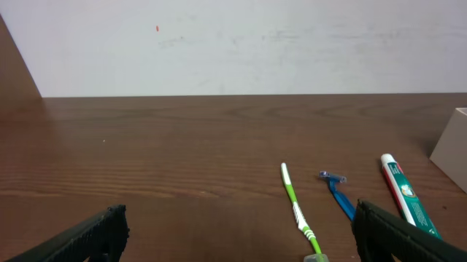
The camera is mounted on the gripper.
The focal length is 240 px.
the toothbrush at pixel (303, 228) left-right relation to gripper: right
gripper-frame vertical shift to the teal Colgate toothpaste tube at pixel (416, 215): down 13.3 cm
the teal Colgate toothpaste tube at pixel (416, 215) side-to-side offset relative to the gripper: right 20.9 cm
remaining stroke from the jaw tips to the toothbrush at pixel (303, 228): 12.1 cm
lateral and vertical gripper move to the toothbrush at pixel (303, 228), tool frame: right 7.8 cm, down 14.3 cm
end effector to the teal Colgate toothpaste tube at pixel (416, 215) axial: 12.9 cm
